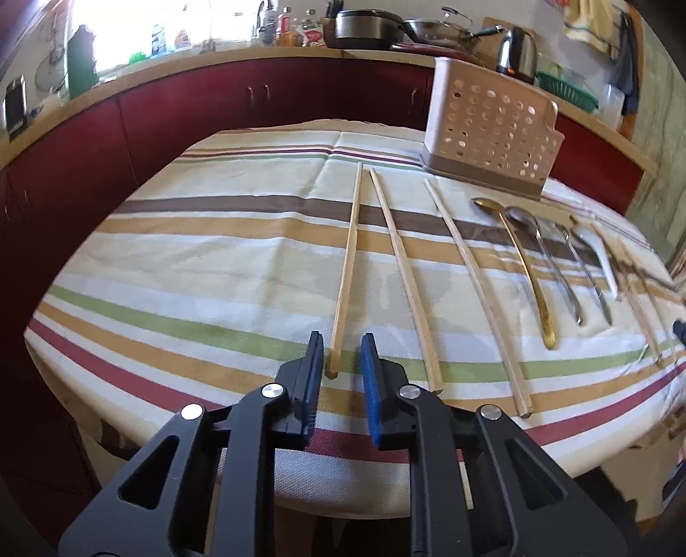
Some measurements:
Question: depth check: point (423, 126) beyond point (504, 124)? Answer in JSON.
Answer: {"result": true}

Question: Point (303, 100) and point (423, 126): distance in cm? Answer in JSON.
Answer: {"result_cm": 41.6}

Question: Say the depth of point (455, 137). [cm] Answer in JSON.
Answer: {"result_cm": 25.5}

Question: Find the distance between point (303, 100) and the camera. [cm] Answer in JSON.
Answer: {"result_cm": 75.6}

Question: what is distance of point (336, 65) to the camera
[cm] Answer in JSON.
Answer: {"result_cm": 74.9}

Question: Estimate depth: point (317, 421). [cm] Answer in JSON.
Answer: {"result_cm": 10.4}

